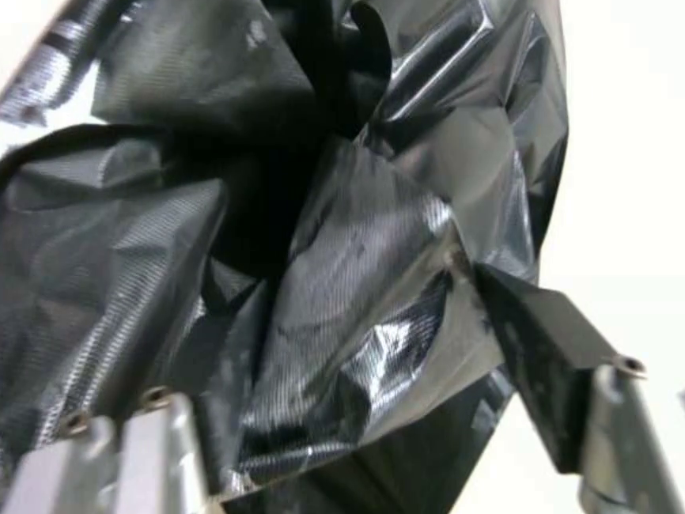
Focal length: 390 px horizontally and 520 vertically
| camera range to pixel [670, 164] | 11 in |
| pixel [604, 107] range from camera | 11 in |
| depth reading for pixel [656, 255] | 12 in |
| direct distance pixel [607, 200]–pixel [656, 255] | 2 in |
